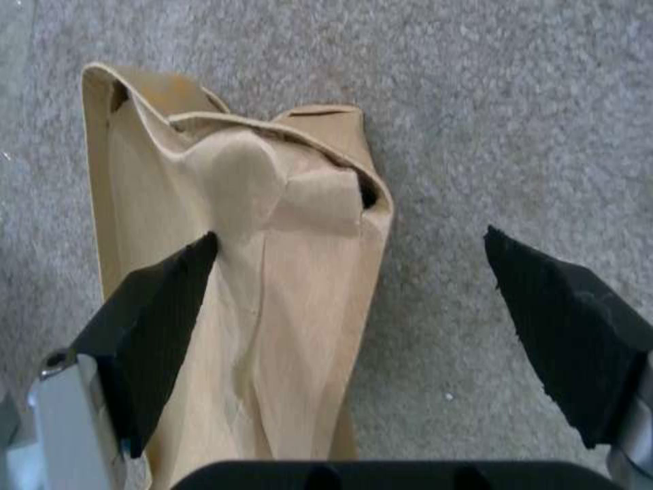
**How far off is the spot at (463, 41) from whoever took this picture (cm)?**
approximately 12.4 cm

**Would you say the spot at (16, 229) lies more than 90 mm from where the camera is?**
yes

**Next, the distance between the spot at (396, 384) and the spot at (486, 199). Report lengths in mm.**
approximately 81 mm

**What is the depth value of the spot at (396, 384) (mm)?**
approximately 169 mm

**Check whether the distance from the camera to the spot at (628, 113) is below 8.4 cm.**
no

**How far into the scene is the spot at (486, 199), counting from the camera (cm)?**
approximately 13.5 cm

